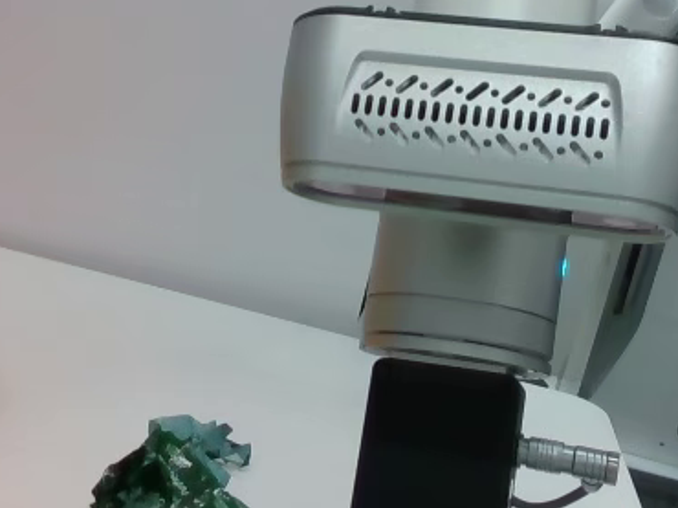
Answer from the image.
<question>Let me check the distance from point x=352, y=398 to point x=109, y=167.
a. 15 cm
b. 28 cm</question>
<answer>b</answer>
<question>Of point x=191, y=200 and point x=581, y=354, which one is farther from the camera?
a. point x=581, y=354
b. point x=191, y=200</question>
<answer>a</answer>
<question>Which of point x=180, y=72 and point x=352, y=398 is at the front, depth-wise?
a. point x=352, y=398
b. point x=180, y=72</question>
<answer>a</answer>
